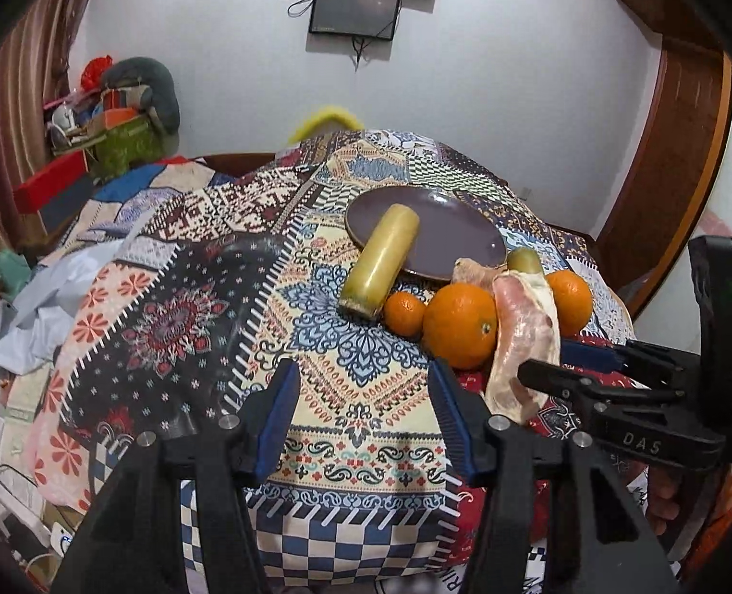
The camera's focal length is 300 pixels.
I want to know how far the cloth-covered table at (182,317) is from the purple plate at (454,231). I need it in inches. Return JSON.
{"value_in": 12.2}
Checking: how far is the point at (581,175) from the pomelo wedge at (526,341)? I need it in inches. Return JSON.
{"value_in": 83.5}
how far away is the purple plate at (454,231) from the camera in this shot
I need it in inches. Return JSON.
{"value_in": 13.8}
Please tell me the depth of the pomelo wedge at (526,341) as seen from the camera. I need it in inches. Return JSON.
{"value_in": 6.9}
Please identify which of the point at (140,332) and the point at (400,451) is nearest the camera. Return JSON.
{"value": "point at (400,451)"}
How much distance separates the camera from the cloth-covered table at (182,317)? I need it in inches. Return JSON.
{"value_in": 8.0}
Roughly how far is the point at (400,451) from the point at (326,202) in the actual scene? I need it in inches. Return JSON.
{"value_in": 12.4}
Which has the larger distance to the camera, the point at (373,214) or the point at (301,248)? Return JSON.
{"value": "point at (373,214)"}
